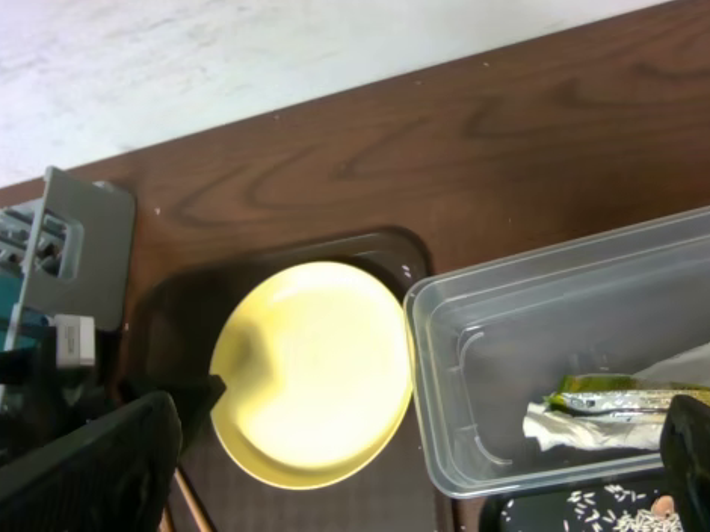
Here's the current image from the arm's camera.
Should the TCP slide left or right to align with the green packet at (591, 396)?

right

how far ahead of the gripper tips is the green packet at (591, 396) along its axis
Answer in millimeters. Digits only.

189

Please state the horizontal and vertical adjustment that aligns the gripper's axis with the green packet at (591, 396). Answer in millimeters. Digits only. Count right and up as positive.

(118, -150)

